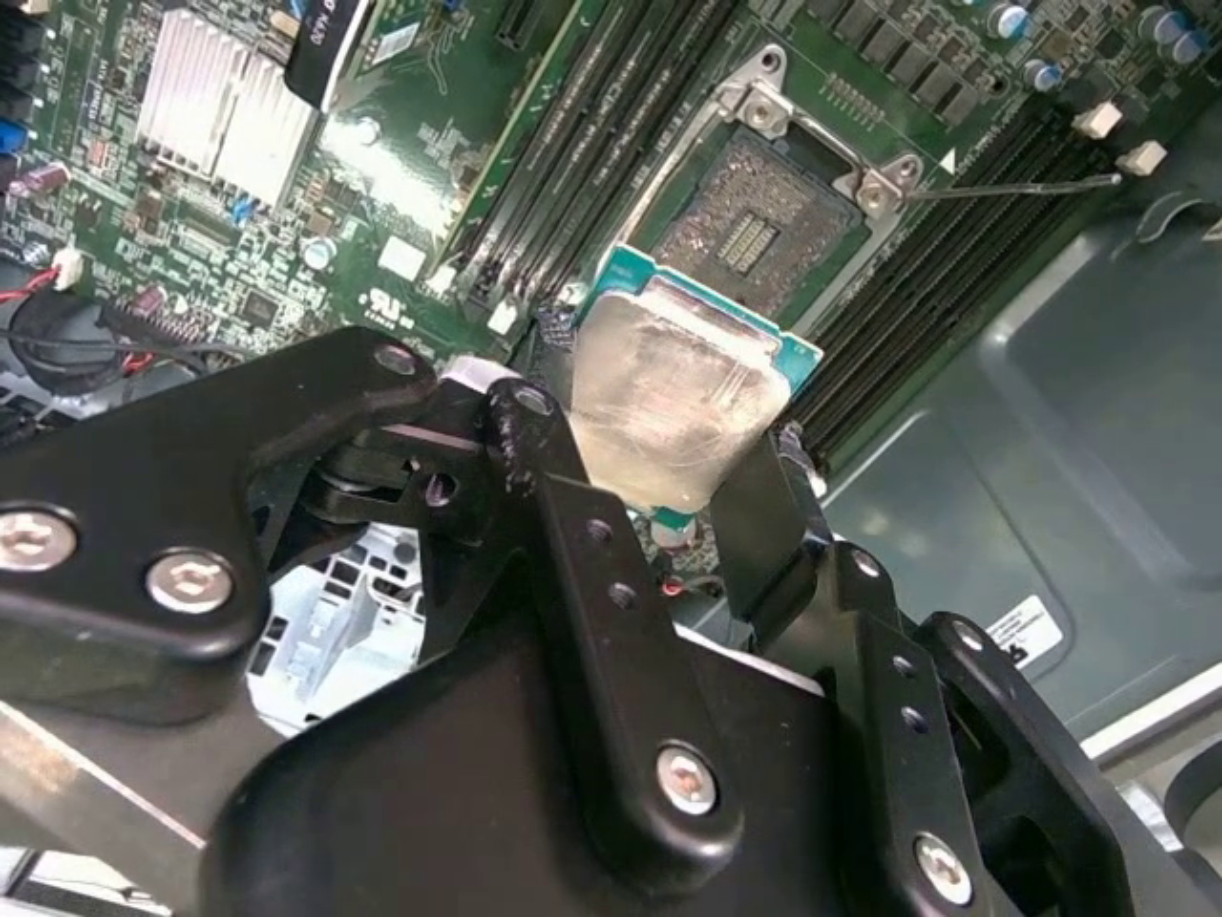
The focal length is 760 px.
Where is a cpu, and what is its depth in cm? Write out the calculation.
Pixel: (678, 383)
Edges: (573, 344), (752, 442)
Span in the image = sqrt((752 - 573)^2 + (442 - 344)^2) = 204 px
Physical span: about 4.1 cm
Distance = focal length * physical span / span in the image = 760 * 4.1 / 204 = 15.3 cm
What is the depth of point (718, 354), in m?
0.14
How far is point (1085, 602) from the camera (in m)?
0.19
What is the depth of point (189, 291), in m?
0.27
